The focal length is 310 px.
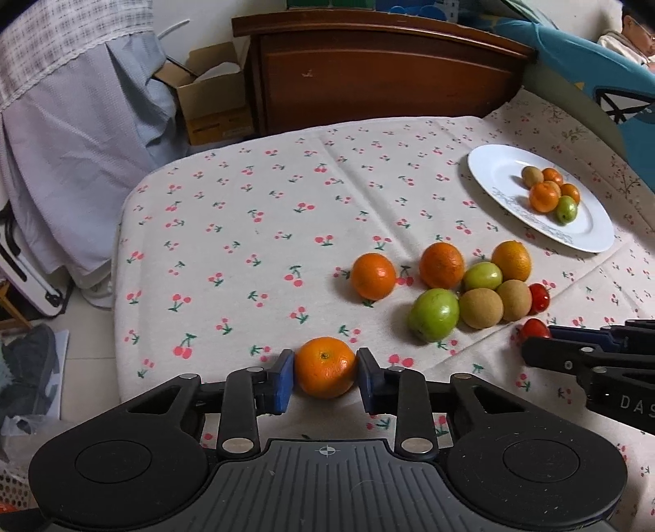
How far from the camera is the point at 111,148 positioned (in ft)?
1.24

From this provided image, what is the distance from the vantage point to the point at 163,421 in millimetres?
64

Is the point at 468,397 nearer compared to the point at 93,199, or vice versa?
the point at 468,397

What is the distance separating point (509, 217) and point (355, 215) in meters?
0.16

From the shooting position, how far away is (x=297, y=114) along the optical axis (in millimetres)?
397

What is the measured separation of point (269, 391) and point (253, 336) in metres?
0.08

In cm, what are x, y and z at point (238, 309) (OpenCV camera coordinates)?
(-5.8, 1.8, 19.2)

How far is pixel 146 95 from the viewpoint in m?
0.37

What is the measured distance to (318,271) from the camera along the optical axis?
214 mm

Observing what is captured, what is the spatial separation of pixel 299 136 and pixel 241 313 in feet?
0.82

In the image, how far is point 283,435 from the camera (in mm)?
143

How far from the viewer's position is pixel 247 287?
0.20 metres

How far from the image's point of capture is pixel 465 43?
0.32m

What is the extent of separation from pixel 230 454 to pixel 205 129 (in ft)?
1.91

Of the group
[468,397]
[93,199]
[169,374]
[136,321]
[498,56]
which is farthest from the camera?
[93,199]

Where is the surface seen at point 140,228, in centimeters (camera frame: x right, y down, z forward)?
(-17.5, -5.1, 24.3)

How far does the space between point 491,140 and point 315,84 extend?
27.4cm

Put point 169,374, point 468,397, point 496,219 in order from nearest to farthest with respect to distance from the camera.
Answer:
point 468,397 → point 169,374 → point 496,219

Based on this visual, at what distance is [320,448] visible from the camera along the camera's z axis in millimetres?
61

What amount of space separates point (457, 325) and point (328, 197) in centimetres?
15.6

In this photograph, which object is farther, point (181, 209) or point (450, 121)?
point (450, 121)

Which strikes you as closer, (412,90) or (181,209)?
(181,209)

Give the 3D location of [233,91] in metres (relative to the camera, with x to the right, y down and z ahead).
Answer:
(-0.168, -0.337, 0.444)
